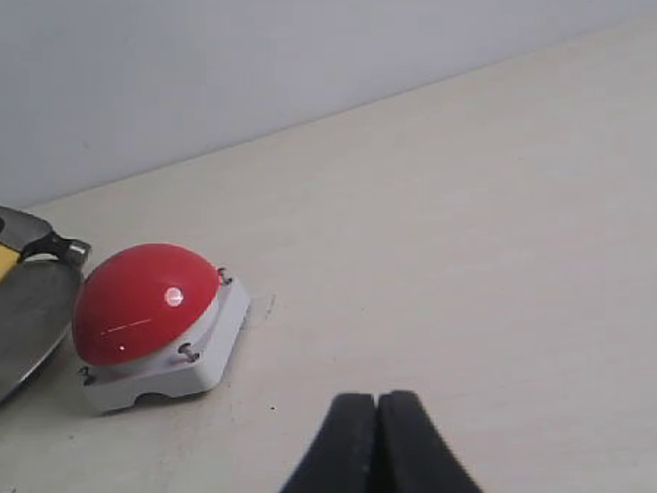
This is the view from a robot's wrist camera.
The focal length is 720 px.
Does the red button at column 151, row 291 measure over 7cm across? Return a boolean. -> true
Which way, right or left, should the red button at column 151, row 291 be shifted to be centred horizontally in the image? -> right
